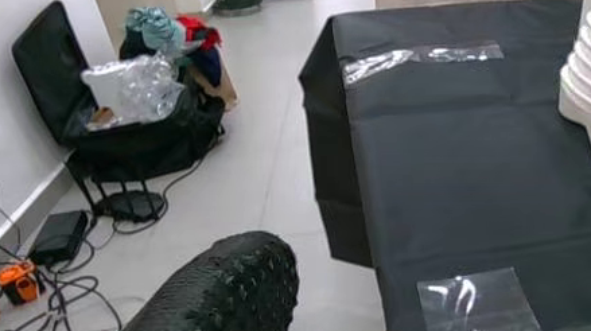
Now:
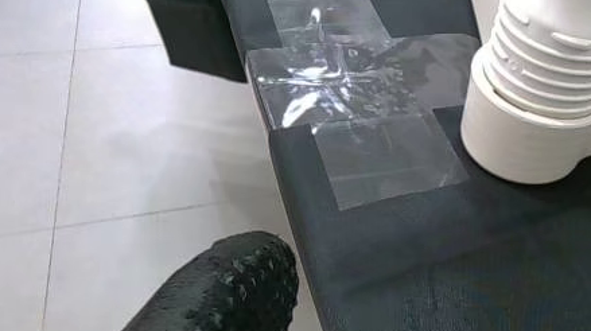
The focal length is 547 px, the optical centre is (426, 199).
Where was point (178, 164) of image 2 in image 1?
out of view
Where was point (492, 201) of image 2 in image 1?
out of view
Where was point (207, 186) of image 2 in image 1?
out of view
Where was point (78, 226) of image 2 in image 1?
out of view
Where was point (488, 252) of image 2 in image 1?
out of view
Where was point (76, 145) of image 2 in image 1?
hidden
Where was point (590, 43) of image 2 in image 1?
out of view
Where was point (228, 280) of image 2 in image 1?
on the gripper
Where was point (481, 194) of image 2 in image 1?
out of view
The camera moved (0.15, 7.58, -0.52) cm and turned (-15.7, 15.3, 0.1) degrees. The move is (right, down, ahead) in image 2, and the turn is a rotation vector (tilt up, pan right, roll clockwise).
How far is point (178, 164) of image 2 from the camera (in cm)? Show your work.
Match in image 1: out of view, so can't triangulate
Depth by eye ≈ 103.7 cm
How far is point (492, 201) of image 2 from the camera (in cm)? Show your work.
Match in image 1: out of view, so can't triangulate
Depth by eye ≈ 23.3 cm
